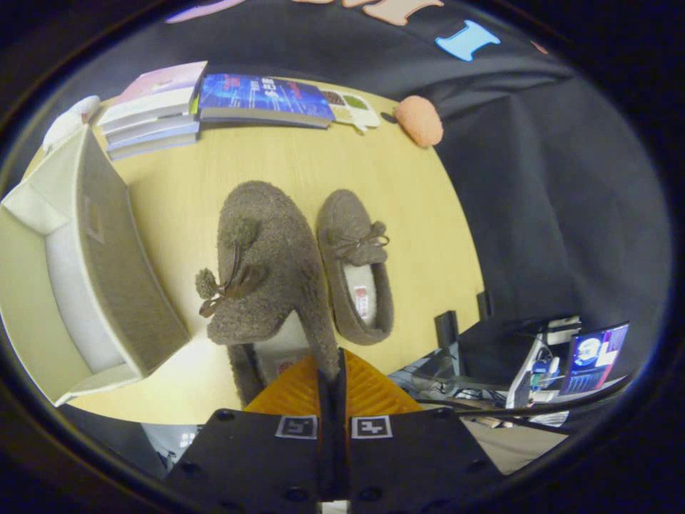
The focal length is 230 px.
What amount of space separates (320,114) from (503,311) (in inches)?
48.62

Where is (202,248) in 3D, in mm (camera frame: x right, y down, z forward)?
(-175, -14, 256)

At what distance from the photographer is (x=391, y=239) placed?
0.408 m

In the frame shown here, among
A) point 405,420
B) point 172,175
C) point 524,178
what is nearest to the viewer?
point 405,420

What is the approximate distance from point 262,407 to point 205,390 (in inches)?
8.68

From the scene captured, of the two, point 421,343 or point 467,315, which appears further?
point 467,315

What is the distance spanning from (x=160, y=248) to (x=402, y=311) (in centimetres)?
38.0

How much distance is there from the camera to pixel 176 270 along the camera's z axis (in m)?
0.234

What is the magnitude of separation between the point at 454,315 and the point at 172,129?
0.639 meters

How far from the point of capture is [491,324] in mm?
1057

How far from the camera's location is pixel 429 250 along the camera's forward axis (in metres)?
0.452

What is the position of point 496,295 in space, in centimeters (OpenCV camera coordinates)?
(78.8, 21.7, 99.0)

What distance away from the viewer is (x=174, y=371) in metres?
0.195

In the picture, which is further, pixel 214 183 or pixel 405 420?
pixel 214 183

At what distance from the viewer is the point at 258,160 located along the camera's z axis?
0.330 m

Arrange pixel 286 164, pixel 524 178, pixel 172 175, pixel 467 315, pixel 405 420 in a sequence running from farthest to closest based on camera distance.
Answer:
1. pixel 524 178
2. pixel 467 315
3. pixel 286 164
4. pixel 172 175
5. pixel 405 420

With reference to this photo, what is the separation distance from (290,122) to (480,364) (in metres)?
1.655

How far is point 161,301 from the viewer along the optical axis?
0.677 ft

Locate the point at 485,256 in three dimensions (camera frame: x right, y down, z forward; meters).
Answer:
(0.691, -0.009, 0.982)

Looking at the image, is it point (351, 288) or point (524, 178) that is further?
point (524, 178)

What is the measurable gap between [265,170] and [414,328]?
39.0cm

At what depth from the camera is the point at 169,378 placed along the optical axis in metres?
0.187

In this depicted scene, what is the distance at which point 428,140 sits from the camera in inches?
20.10
